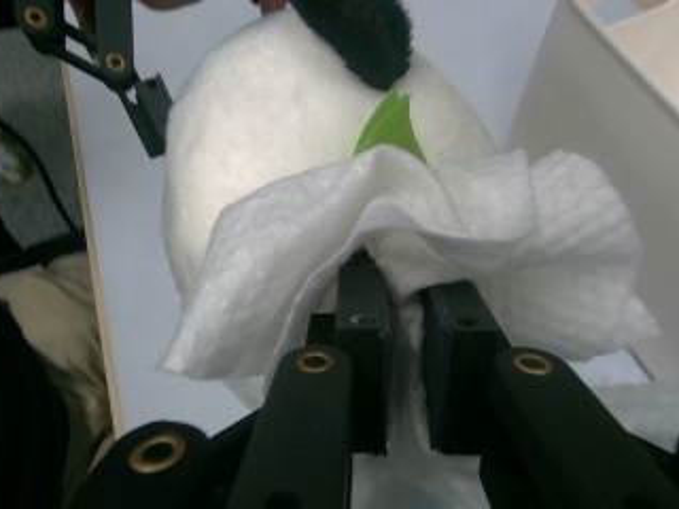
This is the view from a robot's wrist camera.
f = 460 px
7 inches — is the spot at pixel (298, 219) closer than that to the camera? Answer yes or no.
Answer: Yes.
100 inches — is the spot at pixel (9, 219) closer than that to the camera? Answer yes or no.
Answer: Yes.
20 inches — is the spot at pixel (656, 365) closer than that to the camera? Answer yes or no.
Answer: Yes.
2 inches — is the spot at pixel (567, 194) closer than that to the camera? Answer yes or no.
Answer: No.
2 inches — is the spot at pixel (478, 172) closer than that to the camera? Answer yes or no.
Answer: No.
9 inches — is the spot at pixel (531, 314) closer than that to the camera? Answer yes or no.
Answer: Yes.
